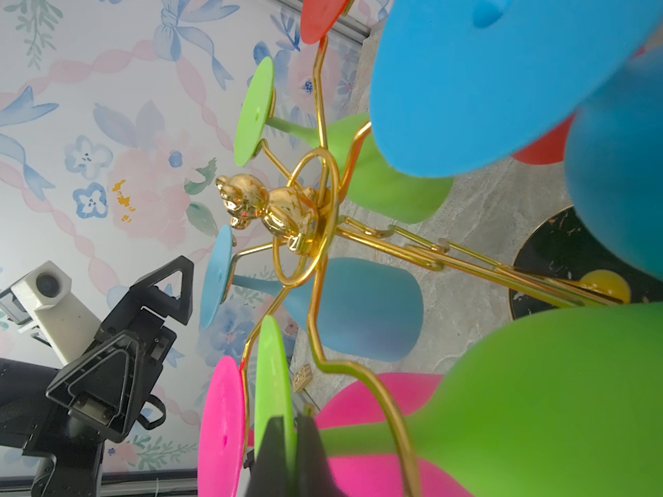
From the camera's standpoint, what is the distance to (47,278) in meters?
0.27

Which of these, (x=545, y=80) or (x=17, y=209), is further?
(x=17, y=209)

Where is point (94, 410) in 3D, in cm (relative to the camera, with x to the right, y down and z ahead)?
(-17.7, 11.3, 24.2)

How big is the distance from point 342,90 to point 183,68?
0.35 metres

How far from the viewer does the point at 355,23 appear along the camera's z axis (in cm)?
75.4

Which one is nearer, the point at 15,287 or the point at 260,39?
the point at 15,287

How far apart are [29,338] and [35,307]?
1.441 feet

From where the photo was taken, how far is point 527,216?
0.39m

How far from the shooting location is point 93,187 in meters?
0.58

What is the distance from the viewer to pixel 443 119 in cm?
8.9

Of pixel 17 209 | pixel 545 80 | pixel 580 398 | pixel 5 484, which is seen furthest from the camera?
pixel 5 484

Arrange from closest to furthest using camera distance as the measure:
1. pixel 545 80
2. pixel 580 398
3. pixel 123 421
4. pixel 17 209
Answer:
1. pixel 545 80
2. pixel 580 398
3. pixel 123 421
4. pixel 17 209

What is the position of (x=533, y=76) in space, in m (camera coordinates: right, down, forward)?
(0.038, -0.031, 0.070)

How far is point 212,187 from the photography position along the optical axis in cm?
68.7

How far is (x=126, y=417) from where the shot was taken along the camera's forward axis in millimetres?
244

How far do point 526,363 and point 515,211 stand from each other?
0.32 m

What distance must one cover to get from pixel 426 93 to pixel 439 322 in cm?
40.0

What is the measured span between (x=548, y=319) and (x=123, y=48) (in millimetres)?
728

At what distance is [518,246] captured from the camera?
15.29 inches

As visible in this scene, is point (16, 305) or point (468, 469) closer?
point (468, 469)

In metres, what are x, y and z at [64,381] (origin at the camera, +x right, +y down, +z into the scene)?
(-0.192, 0.090, 0.230)

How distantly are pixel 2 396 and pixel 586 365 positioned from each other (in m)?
0.42

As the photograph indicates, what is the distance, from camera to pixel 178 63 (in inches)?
24.61
